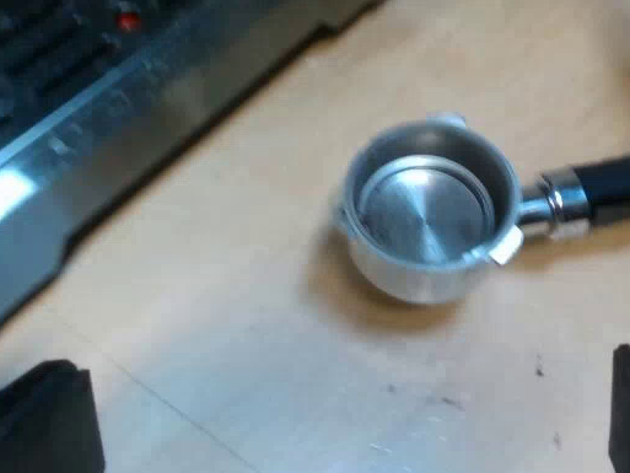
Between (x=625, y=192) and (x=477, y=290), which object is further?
(x=477, y=290)

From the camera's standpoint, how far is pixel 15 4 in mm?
297

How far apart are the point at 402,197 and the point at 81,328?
0.431ft

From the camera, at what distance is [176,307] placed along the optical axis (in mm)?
293

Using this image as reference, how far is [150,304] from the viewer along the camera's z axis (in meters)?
0.29

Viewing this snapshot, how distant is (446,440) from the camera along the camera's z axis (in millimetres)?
270

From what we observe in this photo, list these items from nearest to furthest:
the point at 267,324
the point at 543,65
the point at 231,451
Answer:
the point at 231,451, the point at 267,324, the point at 543,65

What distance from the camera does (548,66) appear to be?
37.1 centimetres

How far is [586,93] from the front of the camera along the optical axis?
36.3cm

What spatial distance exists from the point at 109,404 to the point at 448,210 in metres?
0.14

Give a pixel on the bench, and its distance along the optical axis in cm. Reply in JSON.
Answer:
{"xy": [242, 397], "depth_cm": 27.5}

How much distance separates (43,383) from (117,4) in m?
0.23

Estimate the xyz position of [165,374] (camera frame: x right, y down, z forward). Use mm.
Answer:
(-56, 51, 279)

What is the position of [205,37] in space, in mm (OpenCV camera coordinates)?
(-43, -79, 298)

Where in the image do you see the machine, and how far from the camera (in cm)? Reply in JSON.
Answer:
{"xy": [119, 90], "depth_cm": 27.9}

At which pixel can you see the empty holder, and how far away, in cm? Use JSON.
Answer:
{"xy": [434, 207], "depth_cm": 27.9}

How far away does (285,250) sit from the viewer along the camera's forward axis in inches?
12.17

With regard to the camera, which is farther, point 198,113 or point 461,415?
point 198,113

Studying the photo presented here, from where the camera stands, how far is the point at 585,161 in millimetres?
341

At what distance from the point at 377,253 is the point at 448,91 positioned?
5.44 inches
